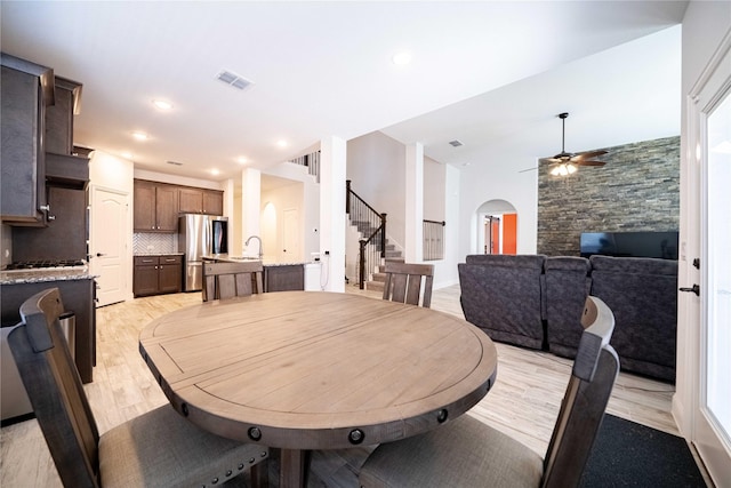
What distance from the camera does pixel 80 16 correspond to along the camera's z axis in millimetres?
1973

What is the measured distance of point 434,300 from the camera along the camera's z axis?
538 centimetres

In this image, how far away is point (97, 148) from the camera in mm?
4707

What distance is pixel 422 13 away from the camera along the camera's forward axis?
195cm

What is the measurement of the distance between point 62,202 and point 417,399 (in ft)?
14.4

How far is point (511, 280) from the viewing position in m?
2.99

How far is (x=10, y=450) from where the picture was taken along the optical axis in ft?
5.25

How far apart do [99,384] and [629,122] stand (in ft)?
25.5

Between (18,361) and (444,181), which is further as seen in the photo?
(444,181)

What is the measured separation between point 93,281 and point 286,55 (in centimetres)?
247

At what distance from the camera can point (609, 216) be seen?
20.3 feet

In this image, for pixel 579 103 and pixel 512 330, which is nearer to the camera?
pixel 512 330

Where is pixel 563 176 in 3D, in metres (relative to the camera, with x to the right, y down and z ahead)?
(4.54, -1.55, 6.64)

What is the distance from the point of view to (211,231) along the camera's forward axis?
6.46 meters

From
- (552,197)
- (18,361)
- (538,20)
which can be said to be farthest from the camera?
(552,197)

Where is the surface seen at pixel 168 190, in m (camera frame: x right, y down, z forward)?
(-4.32, -1.18, 6.35)

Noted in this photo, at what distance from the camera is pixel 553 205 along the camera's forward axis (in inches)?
268

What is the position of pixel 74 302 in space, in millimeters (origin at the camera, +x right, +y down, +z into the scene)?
(-2268, 455, 2260)

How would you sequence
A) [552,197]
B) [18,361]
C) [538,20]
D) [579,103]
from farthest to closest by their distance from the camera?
[552,197] → [579,103] → [538,20] → [18,361]

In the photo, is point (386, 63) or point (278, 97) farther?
point (278, 97)

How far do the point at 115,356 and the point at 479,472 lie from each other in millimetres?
3521

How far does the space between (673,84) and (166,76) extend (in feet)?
19.0

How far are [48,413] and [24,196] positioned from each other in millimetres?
2206
